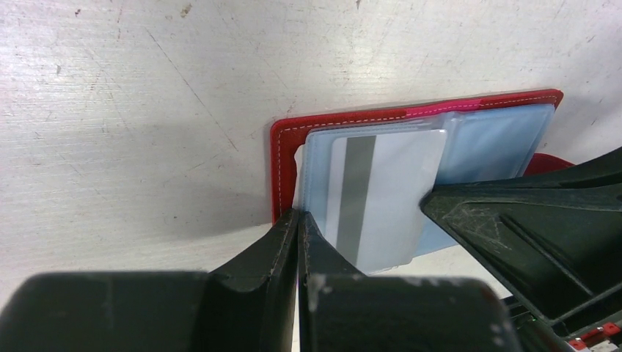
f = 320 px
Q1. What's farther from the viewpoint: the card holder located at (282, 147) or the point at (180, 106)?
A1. card holder located at (282, 147)

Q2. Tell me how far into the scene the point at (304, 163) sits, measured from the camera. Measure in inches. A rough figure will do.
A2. 5

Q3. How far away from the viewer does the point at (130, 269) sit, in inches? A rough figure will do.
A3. 5

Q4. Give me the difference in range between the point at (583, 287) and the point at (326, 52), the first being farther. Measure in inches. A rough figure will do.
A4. 1

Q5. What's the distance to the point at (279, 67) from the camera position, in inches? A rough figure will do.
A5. 4

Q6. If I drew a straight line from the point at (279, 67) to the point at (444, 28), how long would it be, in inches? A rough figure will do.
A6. 3

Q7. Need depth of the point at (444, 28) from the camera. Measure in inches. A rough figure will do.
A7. 5

